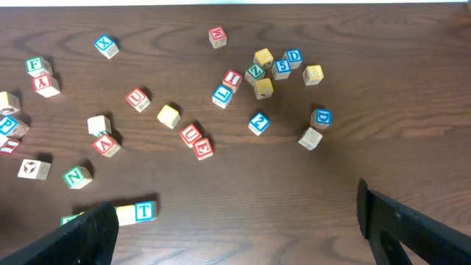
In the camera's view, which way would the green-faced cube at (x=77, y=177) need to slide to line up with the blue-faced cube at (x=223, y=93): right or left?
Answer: right
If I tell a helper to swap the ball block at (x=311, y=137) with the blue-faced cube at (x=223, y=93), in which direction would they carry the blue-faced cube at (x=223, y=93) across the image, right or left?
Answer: right
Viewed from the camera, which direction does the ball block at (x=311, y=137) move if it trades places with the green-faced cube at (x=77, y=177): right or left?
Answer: left
